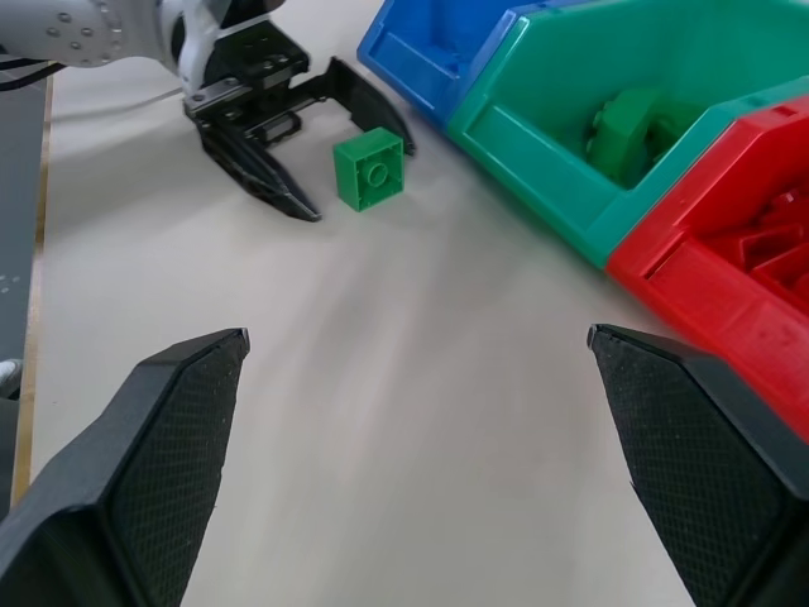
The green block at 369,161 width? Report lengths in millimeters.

That'd be about 37 millimeters.

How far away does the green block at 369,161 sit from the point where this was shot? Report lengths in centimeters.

Roughly 25.6 centimeters.

